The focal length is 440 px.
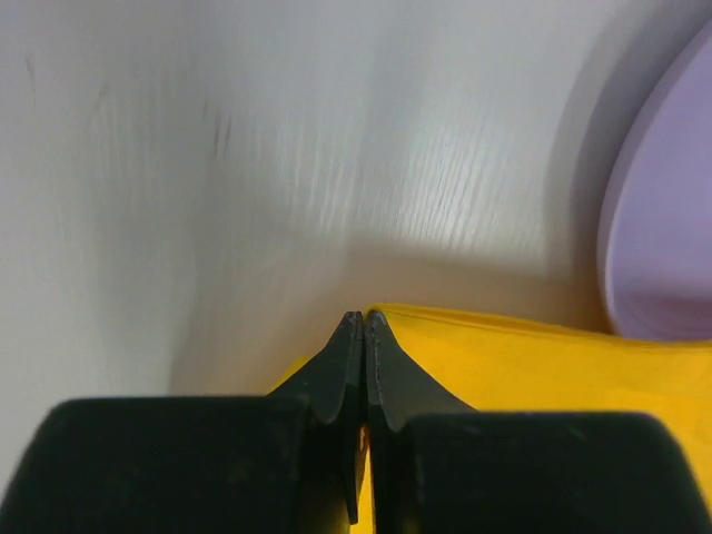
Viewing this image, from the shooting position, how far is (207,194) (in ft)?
0.51

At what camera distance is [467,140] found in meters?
0.17

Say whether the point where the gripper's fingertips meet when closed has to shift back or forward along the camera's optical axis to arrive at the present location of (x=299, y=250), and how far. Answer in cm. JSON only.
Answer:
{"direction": "forward", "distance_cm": 2.1}

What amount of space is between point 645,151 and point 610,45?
47 millimetres

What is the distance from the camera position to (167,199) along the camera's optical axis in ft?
0.50

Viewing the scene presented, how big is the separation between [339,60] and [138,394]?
0.511 ft

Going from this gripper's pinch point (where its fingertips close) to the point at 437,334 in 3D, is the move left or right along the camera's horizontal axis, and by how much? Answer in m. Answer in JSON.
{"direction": "right", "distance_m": 0.028}

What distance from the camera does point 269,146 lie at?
153 mm

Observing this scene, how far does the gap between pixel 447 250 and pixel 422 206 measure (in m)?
0.02

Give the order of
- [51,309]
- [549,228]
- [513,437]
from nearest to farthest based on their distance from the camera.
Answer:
[513,437]
[51,309]
[549,228]

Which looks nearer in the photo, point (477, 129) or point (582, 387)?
point (477, 129)

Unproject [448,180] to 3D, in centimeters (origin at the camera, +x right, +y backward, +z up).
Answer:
(3.4, -17.0, 3.4)

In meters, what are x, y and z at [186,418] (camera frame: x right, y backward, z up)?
(-0.014, -0.033, -0.012)

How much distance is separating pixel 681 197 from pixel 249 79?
0.19 meters

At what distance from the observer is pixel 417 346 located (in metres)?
0.17

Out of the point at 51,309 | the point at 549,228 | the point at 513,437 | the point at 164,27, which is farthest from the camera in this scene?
the point at 549,228

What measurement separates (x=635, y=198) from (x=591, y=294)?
48 mm

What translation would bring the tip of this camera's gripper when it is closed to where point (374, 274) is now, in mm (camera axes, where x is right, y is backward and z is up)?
(4, -31, 16)

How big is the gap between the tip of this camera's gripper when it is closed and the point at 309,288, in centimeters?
3.7

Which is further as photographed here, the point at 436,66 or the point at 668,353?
the point at 668,353

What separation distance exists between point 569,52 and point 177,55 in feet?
0.45

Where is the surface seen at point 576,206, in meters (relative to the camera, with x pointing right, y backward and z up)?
(0.092, -0.185, 0.026)

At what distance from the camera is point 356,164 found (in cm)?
16.1

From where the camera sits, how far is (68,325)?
165 millimetres

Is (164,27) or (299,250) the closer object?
(164,27)

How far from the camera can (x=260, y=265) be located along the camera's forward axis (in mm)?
170

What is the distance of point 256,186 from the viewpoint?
0.16m
